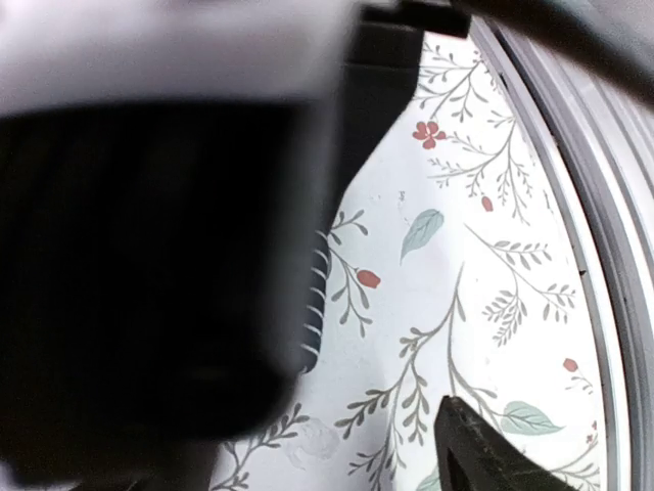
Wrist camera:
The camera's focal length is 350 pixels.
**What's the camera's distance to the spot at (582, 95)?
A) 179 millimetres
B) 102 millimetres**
A) 179 millimetres

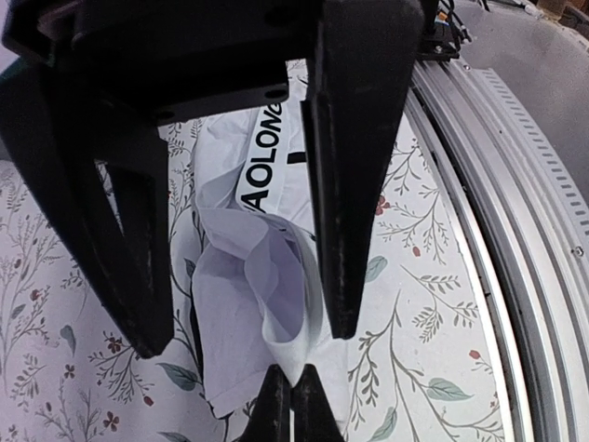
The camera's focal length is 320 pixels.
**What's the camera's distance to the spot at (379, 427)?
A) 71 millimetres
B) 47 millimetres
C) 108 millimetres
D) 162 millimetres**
D) 162 millimetres

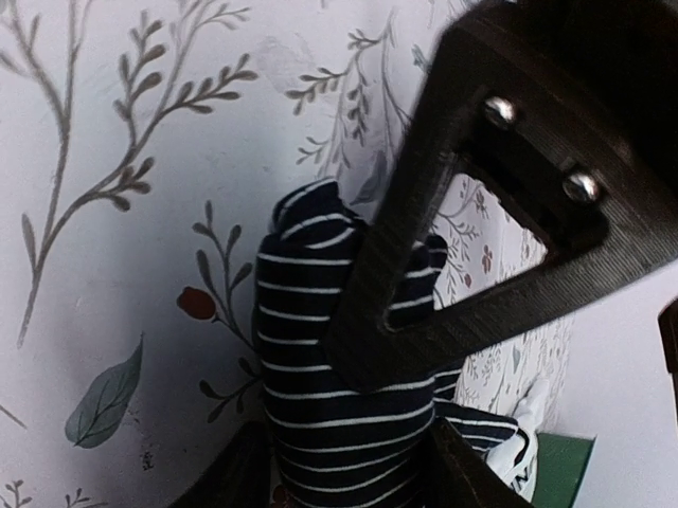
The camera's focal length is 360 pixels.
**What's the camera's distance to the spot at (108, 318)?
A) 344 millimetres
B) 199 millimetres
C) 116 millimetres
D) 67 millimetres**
D) 67 millimetres

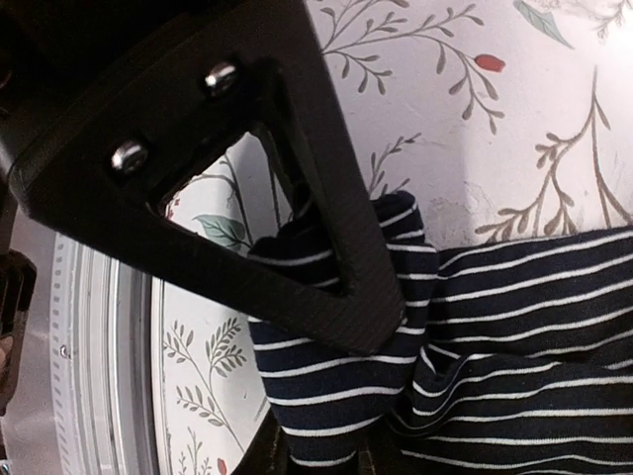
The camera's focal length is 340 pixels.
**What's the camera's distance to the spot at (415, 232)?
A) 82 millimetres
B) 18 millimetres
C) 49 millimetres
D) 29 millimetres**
A) 82 millimetres

